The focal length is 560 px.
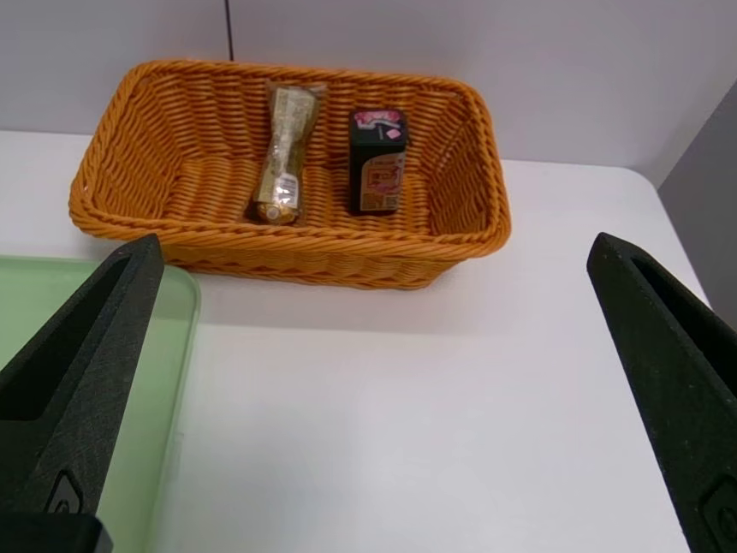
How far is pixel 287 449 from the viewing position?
0.354 m

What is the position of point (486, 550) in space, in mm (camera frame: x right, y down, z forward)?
(68, 161, 331)

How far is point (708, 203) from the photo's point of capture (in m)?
0.738

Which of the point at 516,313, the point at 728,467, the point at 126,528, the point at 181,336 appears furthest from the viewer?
the point at 516,313

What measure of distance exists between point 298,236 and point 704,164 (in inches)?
22.37

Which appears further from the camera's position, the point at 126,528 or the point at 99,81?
the point at 99,81

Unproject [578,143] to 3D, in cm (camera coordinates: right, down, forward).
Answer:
(19.9, -12.7, 54.6)

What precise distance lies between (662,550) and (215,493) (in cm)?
27.0

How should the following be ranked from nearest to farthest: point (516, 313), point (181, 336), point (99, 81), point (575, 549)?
point (575, 549)
point (181, 336)
point (516, 313)
point (99, 81)

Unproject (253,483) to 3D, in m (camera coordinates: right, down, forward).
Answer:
(-0.071, 0.128, 0.338)

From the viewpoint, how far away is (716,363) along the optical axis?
0.291 ft

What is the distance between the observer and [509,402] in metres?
0.394

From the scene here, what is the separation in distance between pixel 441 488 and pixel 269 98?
1.079 feet

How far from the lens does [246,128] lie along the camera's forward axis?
480mm

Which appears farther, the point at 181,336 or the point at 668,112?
the point at 668,112

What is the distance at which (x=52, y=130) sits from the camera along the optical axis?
0.514 m

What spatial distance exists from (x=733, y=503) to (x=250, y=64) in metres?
0.459

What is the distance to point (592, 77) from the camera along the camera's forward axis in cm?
48.9

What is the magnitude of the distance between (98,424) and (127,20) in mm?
447

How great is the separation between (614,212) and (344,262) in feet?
0.921

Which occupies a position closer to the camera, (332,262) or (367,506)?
(367,506)

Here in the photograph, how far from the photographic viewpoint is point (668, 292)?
10.0 centimetres

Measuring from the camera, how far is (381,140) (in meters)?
0.406
